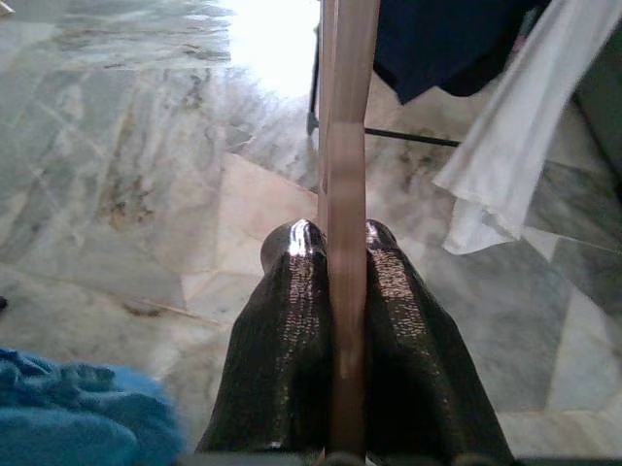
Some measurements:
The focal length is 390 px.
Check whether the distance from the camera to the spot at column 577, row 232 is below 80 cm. no
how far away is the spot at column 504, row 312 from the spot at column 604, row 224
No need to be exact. approx. 44 cm
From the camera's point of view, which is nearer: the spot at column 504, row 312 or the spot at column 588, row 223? the spot at column 504, row 312
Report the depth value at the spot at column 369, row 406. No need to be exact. approx. 6 cm
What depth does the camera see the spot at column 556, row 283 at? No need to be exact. approx. 93 cm
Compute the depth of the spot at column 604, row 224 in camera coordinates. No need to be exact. approx. 105 cm
